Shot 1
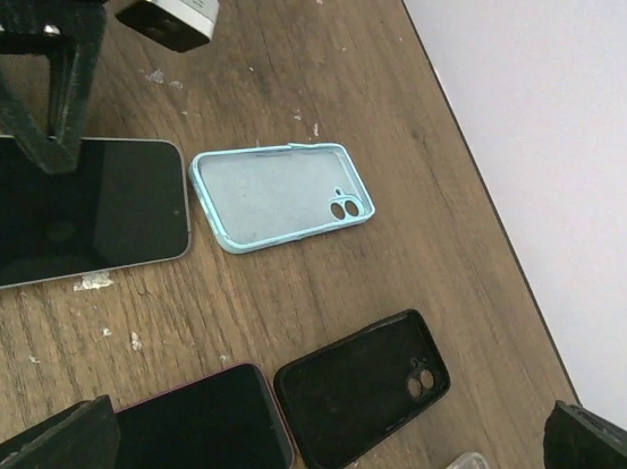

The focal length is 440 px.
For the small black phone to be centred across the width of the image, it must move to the right.
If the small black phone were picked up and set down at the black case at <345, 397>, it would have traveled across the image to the right.
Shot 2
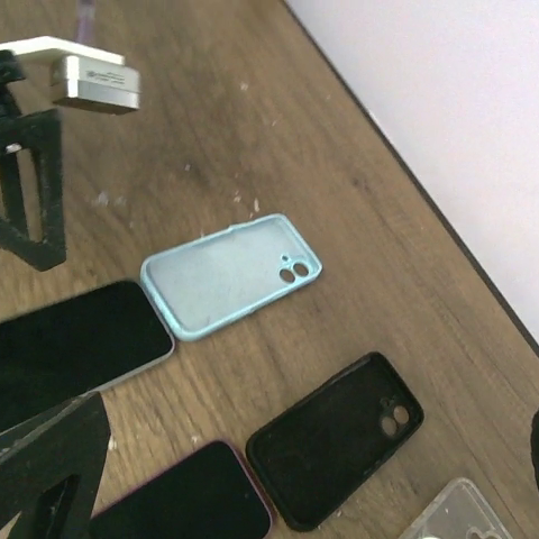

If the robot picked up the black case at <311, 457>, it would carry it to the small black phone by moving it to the left in the frame.
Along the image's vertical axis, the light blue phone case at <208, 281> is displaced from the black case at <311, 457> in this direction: up.
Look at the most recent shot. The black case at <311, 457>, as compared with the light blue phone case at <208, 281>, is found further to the right in the image.
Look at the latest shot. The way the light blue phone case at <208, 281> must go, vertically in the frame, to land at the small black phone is down.
